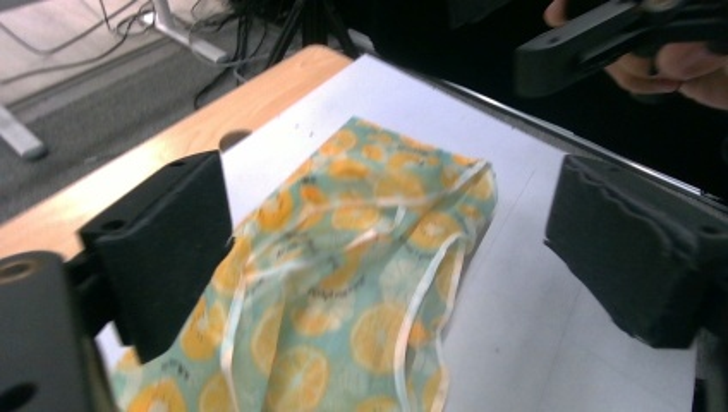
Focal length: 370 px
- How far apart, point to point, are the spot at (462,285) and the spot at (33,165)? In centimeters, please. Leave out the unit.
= 139
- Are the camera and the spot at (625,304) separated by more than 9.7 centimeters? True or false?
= False
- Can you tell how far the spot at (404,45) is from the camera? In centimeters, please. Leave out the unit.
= 148
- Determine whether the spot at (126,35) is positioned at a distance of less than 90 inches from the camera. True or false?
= True
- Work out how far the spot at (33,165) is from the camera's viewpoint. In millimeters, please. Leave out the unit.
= 1149
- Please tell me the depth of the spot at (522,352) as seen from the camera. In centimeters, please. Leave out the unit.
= 32
